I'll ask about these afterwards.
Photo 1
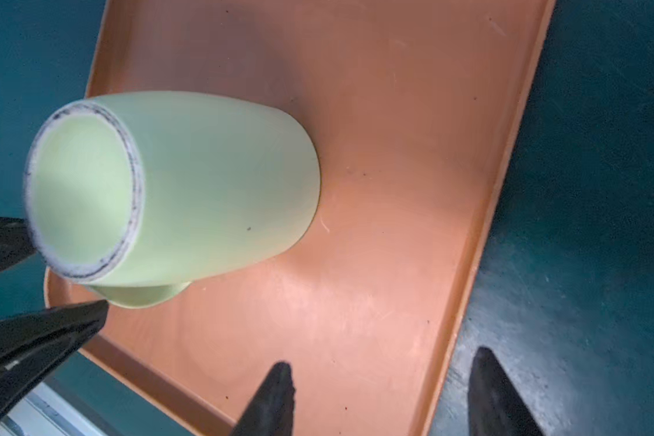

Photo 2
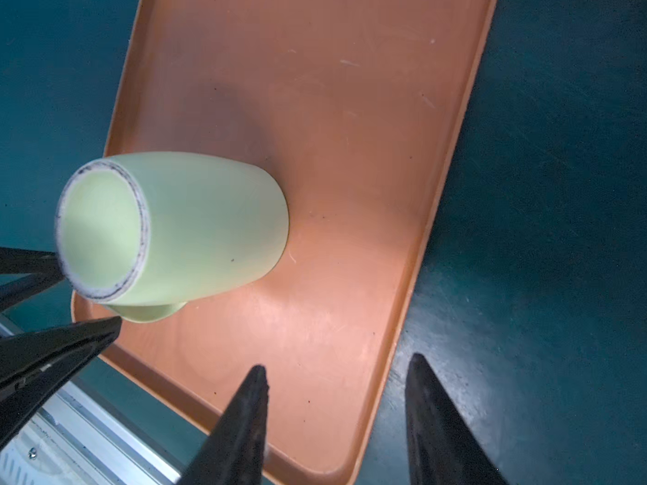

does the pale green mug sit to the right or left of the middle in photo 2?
left

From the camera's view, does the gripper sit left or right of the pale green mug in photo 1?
right

